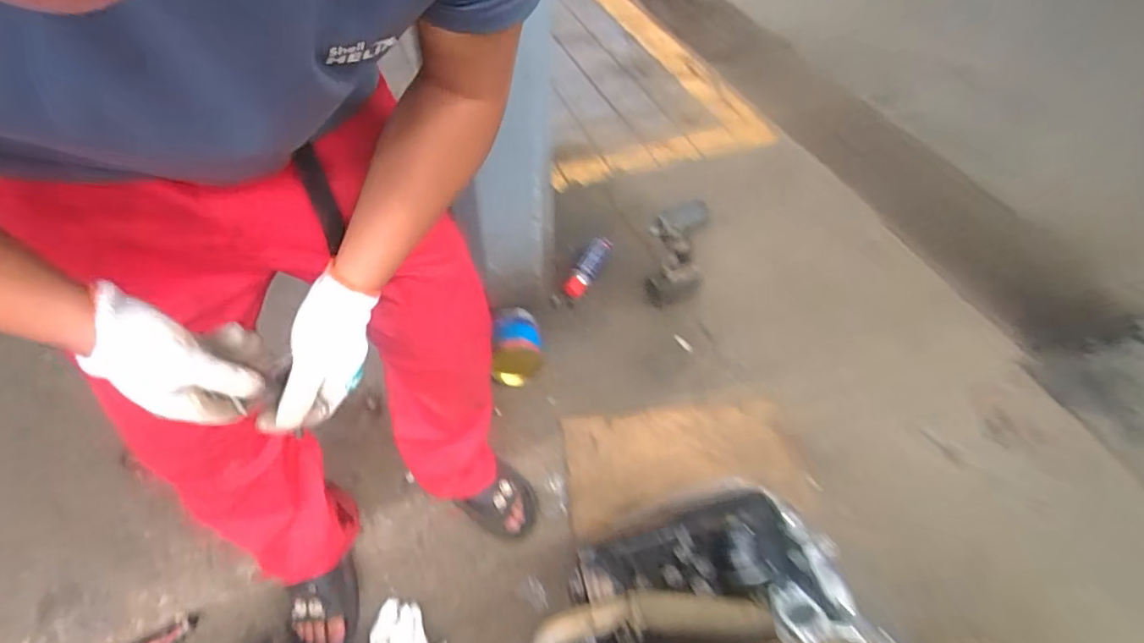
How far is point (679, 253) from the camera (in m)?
1.256
